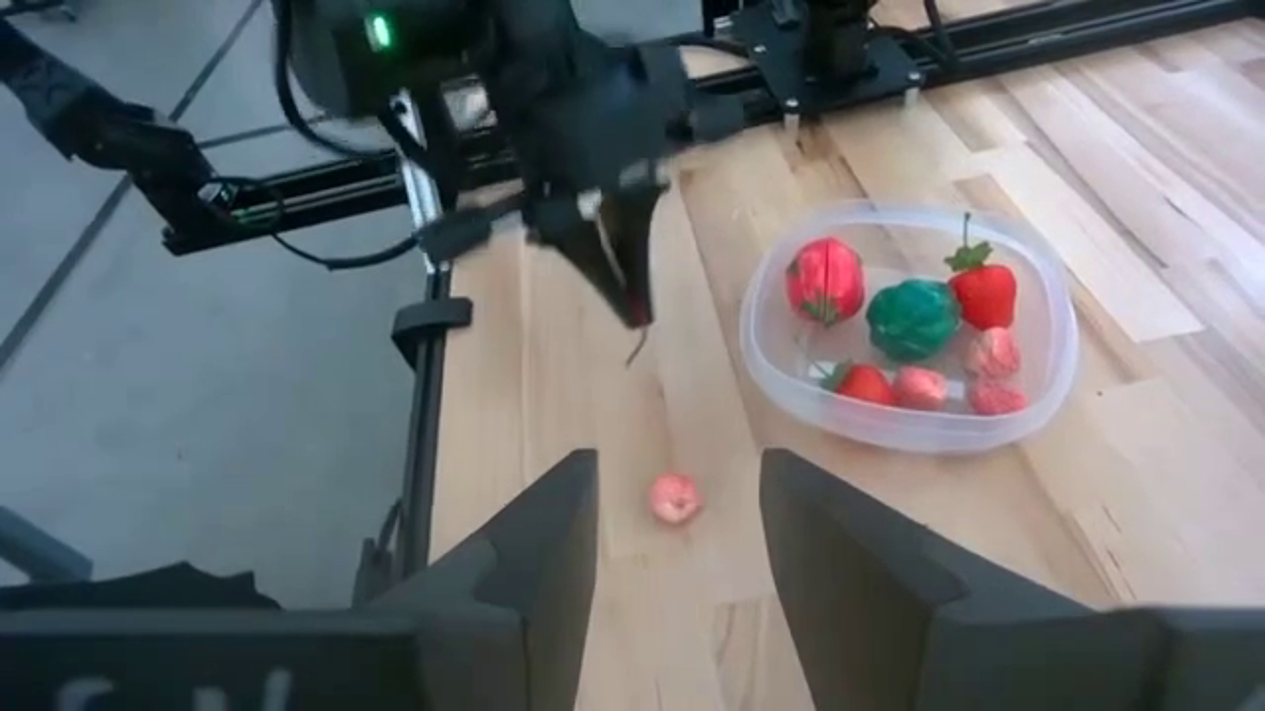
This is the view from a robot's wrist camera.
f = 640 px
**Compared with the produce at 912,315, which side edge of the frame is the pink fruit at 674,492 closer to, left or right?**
left

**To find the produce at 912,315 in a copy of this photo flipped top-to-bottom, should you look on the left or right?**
right

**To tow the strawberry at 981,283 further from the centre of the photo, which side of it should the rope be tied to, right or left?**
right

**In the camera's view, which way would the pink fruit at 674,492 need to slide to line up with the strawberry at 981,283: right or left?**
right

